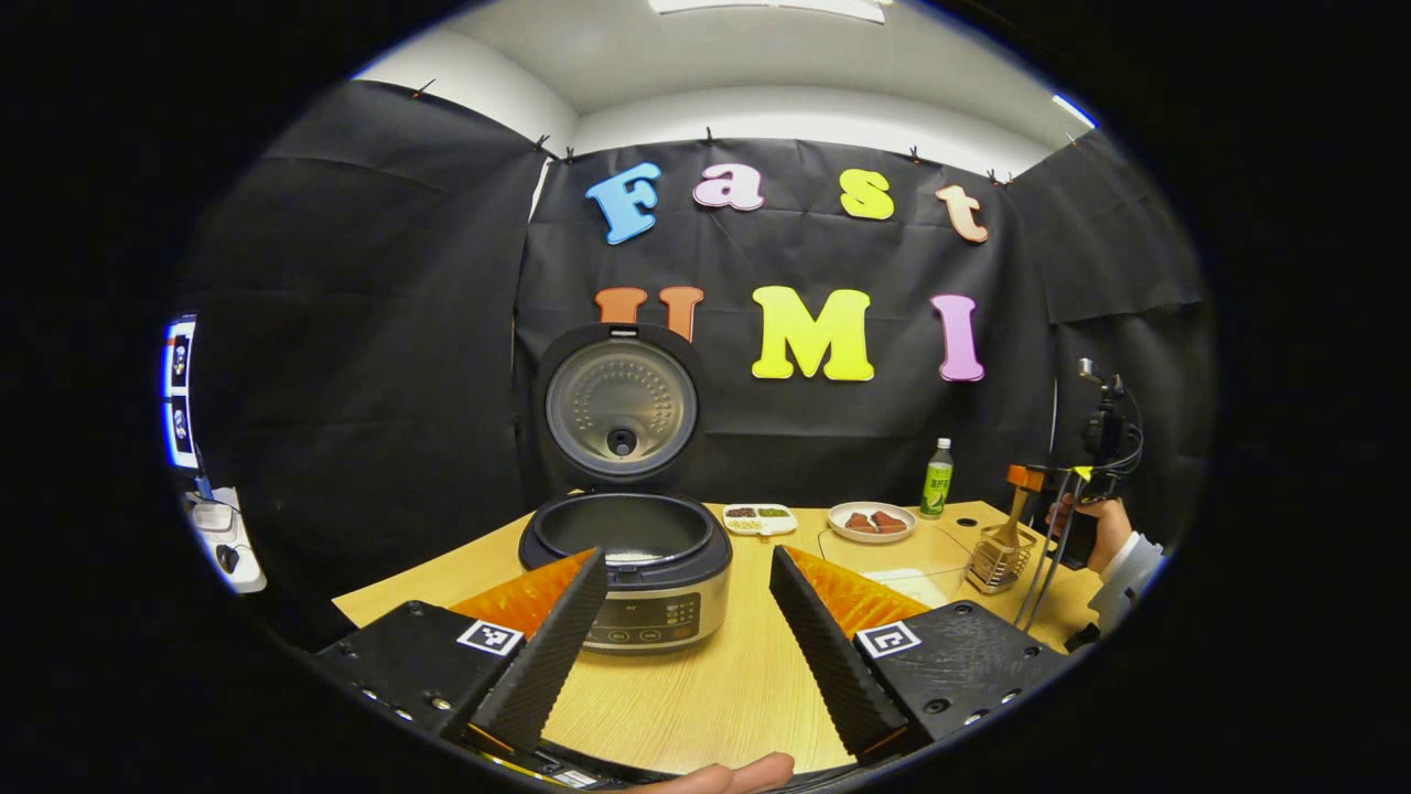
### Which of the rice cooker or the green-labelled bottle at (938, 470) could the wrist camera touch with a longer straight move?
The green-labelled bottle.

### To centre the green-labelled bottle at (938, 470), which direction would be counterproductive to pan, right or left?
Left.

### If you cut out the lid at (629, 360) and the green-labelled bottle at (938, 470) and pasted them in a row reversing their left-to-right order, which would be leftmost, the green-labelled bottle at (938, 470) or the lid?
The green-labelled bottle.

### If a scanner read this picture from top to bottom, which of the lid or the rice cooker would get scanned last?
The rice cooker.

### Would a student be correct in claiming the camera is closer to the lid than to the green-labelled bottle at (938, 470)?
Yes.

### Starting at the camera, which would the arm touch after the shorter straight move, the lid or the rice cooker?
The rice cooker.

